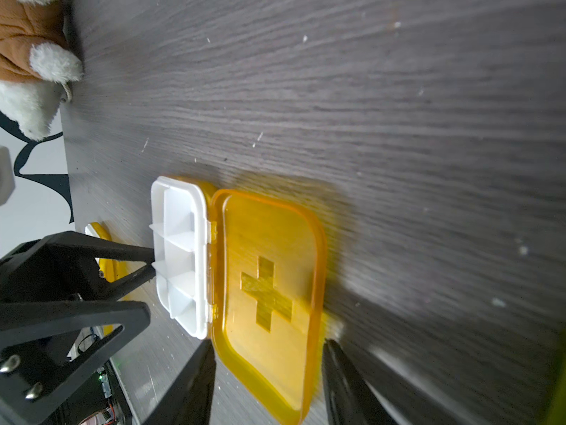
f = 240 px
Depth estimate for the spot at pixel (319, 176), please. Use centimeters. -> 9.3 centimeters
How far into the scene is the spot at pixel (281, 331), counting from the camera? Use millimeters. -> 111 millimeters
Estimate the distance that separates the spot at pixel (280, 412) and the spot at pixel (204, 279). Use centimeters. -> 7.2 centimeters
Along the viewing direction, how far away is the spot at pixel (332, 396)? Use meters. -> 0.084 meters
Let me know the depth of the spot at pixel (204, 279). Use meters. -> 0.134 meters
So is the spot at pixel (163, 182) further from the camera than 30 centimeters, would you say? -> No
